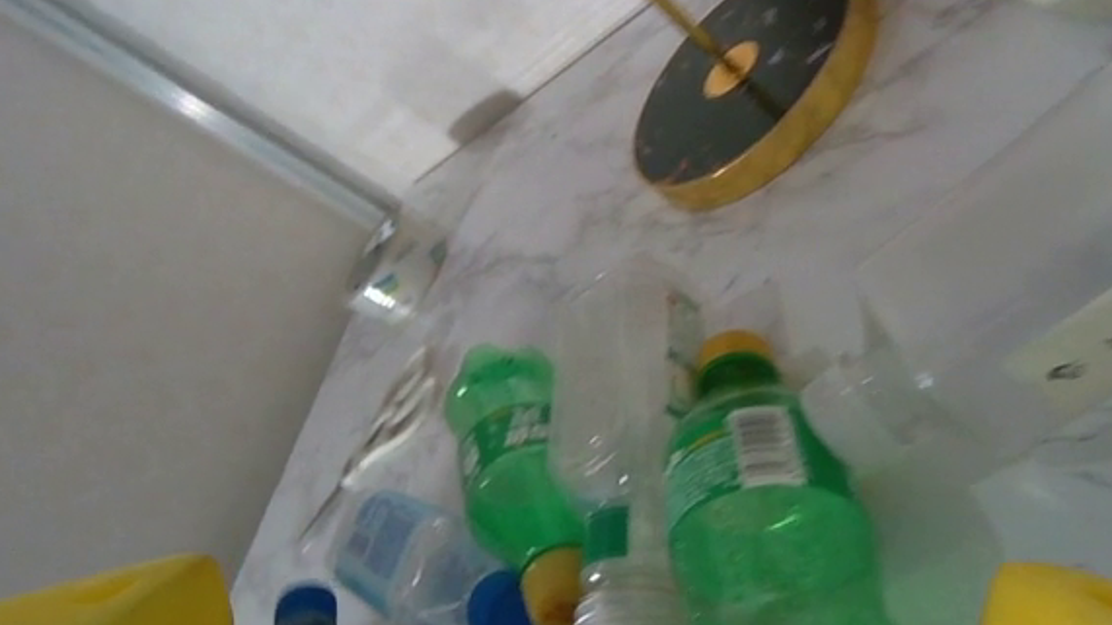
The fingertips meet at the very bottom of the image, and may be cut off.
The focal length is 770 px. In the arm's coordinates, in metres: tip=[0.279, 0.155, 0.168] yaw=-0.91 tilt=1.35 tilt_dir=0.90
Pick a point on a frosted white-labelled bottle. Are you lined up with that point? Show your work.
Frosted white-labelled bottle: pixel (1054, 296)
Where the gripper would land if lowered vertically: below the picture
Error right in the picture ≈ 0.049 m
Error up in the picture ≈ 0.090 m
Picture right, in the arm's axes = (cos(yaw), sin(yaw)) = (cos(-0.91), sin(-0.91)) = (0.614, -0.790)
Picture up, in the arm's axes = (-sin(yaw), cos(yaw)) = (0.790, 0.614)
Move = error right × picture right + error up × picture up = 0.049 × (0.614, -0.790) + 0.090 × (0.790, 0.614) = (0.101, 0.017) m
Goal = tip + move = (0.279, 0.155) + (0.101, 0.017) = (0.380, 0.172) m
Distance to move = √(0.101² + 0.017²) = 0.102 m
Lined up (within 0.02 m)? 0.102 ≥ 0.02, so no
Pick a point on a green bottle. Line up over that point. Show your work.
Green bottle: pixel (520, 516)
Where the gripper would land if lowered vertically: below the picture
Error right in the picture ≈ -0.157 m
Error up in the picture ≈ 0.122 m
Picture right, in the arm's axes = (cos(yaw), sin(yaw)) = (cos(-0.91), sin(-0.91)) = (0.614, -0.790)
Picture up, in the arm's axes = (-sin(yaw), cos(yaw)) = (0.790, 0.614)
Move = error right × picture right + error up × picture up = -0.157 × (0.614, -0.790) + 0.122 × (0.790, 0.614) = (0.000, 0.199) m
Goal = tip + move = (0.279, 0.155) + (0.000, 0.199) = (0.279, 0.354) m
Distance to move = √(0.000² + 0.199²) = 0.199 m
Already lined up (within 0.02 m)? 0.199 ≥ 0.02, so no
